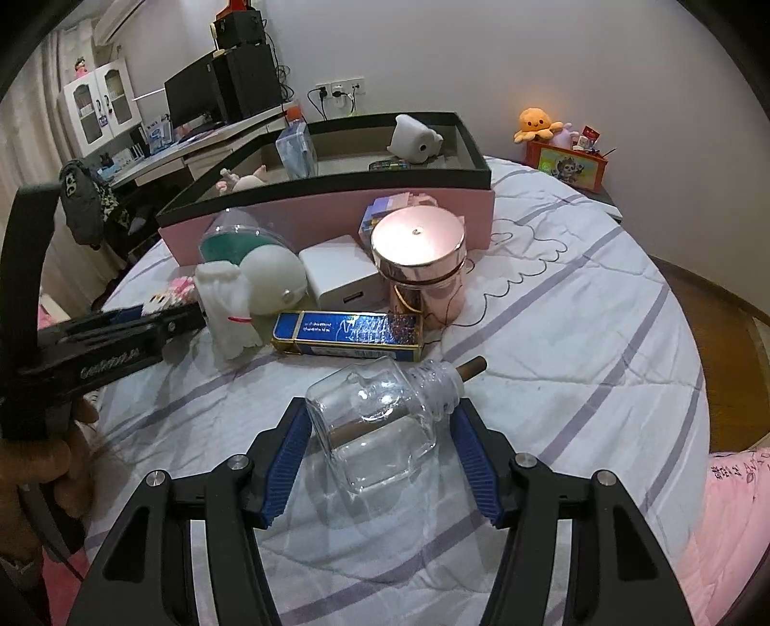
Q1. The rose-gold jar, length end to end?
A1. 5.5 centimeters.

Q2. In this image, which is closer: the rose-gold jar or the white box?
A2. The rose-gold jar.

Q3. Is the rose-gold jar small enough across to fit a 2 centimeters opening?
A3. No.

